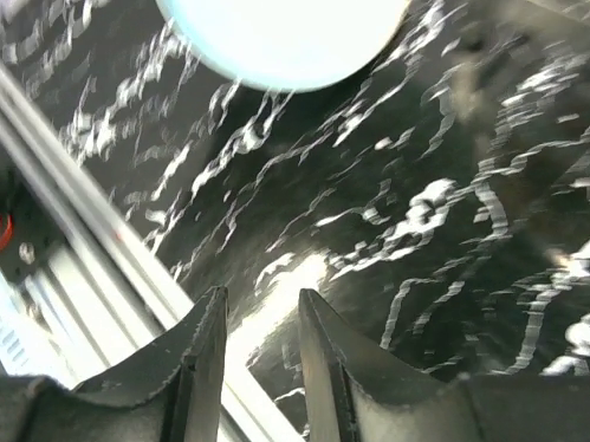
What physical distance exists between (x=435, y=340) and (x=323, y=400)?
9.49 inches

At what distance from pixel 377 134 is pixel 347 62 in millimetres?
60

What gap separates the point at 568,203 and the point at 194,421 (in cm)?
31.4

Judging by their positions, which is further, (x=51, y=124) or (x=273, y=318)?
(x=51, y=124)

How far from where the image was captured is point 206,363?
9.5 centimetres

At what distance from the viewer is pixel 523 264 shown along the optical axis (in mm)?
313

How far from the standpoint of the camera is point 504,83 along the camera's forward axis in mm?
356

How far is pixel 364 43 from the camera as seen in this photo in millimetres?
365

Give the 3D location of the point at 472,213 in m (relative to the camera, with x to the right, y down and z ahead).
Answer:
(0.124, -0.005, 0.333)

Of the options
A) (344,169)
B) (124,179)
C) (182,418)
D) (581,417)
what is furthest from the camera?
(124,179)

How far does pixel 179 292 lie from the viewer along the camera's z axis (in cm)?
37.5

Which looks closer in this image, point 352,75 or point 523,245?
point 523,245

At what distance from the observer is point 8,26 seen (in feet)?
1.808

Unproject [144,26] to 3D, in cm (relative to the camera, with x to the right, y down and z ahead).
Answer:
(-15.8, -20.4, 48.2)

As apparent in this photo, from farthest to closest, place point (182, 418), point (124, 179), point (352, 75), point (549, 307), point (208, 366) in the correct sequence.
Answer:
1. point (124, 179)
2. point (352, 75)
3. point (549, 307)
4. point (208, 366)
5. point (182, 418)

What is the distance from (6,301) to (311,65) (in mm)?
353

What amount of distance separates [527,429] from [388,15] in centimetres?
38.3

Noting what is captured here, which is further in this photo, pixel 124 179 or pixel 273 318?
pixel 124 179

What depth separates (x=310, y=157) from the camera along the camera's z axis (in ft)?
1.249

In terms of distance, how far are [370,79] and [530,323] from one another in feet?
0.720

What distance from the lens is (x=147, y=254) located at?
395mm

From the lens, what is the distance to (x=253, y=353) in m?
0.343

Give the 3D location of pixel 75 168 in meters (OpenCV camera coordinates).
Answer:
(-0.219, -0.052, 0.449)
